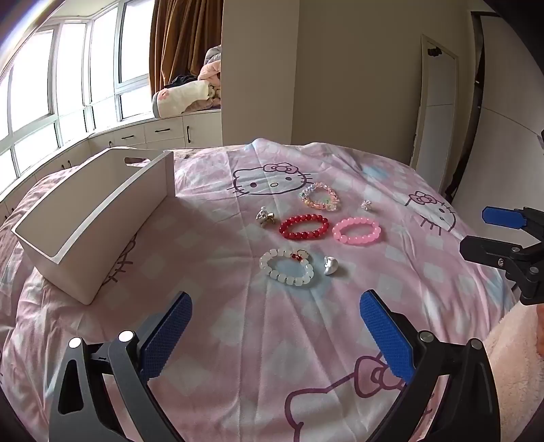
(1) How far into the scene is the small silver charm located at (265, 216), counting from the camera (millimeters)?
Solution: 336mm
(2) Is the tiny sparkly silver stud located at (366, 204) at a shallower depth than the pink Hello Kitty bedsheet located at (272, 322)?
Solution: no
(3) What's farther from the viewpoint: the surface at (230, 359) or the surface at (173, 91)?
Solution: the surface at (173, 91)
